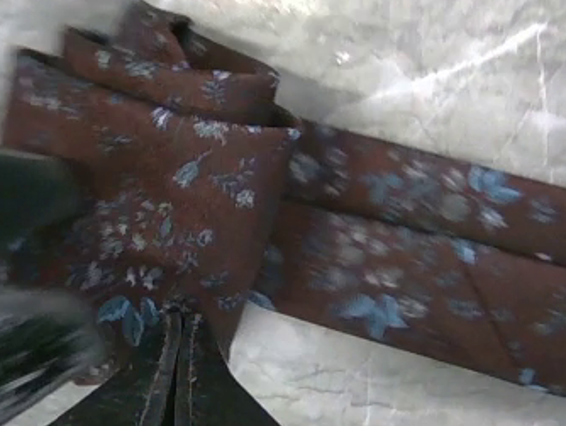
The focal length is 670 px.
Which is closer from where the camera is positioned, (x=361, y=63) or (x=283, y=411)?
(x=361, y=63)

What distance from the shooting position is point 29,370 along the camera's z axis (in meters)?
0.099

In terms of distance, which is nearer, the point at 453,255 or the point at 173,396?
the point at 173,396

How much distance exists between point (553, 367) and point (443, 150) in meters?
0.060

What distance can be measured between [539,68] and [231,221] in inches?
3.24

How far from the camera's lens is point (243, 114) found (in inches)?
6.11

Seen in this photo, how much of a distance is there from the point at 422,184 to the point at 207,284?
60mm

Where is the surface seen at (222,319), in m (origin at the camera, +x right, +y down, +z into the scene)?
(-0.014, 0.025, 0.154)

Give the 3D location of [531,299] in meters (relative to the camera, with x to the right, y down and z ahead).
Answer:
(0.059, 0.021, 0.167)

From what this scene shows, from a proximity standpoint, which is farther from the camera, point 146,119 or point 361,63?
point 361,63

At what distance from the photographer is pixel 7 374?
0.319 ft

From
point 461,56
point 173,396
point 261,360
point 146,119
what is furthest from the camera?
point 261,360

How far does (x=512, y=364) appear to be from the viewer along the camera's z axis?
6.74 inches

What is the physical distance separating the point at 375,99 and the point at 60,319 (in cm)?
10.7

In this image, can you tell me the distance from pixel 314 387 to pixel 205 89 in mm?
93

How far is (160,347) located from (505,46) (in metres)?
0.110

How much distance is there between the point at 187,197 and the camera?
0.149m

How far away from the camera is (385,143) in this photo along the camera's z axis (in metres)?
0.172

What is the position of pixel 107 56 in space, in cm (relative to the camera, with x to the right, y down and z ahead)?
(-4.2, -3.7, 15.6)

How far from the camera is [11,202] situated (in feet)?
0.454

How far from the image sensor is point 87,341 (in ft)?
0.339

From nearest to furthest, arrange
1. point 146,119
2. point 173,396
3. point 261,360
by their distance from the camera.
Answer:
point 173,396 < point 146,119 < point 261,360

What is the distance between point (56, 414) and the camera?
211mm
